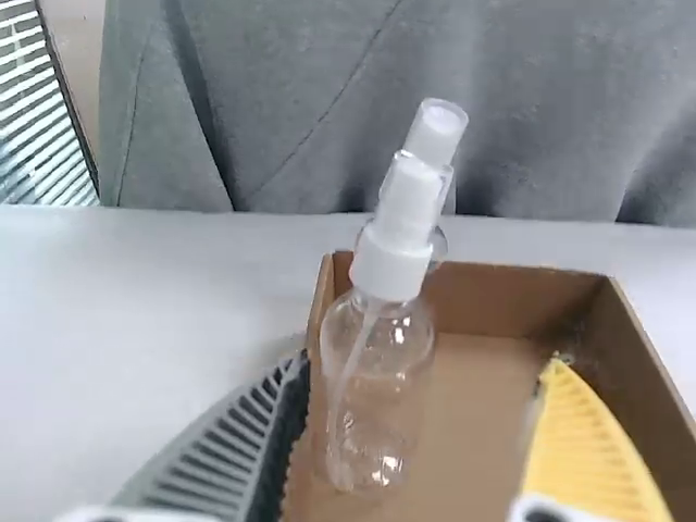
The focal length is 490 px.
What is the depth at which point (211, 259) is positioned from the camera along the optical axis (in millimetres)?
349

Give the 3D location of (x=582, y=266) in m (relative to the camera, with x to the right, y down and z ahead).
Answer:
(0.168, 0.003, 0.354)

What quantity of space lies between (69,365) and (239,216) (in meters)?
0.166

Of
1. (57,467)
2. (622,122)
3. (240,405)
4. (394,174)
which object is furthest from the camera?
(622,122)

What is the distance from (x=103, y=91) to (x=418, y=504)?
1.083ft

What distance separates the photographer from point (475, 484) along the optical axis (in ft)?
0.724

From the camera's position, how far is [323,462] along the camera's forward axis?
8.87 inches

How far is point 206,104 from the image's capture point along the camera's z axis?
0.335 m

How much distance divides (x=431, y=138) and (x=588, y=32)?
171mm

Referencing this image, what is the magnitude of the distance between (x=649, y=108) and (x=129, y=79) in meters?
0.337

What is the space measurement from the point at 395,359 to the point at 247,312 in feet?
0.520

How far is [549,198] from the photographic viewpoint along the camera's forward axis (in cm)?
37.3

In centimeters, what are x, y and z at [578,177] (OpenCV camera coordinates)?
(16.6, -6.2, 35.7)

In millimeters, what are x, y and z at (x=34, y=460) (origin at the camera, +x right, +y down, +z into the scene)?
(-147, 92, 229)

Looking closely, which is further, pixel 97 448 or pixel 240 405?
pixel 97 448

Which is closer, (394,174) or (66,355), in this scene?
(394,174)

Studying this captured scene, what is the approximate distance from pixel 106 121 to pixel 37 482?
9.65 inches

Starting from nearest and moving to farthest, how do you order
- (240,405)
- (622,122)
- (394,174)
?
(240,405) < (394,174) < (622,122)

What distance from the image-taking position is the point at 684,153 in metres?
0.346

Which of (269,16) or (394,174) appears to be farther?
(269,16)

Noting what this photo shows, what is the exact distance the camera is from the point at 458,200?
38.4 centimetres

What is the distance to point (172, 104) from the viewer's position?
33.2 centimetres

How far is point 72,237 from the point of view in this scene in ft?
1.196
